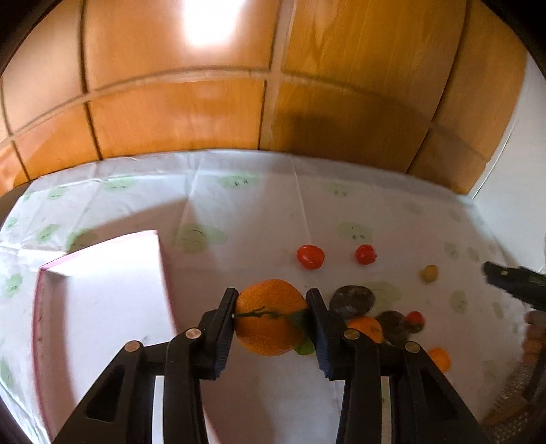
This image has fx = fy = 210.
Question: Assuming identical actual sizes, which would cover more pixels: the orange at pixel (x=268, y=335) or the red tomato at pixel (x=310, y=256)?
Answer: the orange

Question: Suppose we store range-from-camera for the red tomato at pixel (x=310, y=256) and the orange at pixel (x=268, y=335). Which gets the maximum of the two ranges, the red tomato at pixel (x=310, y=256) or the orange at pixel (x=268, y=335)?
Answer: the red tomato

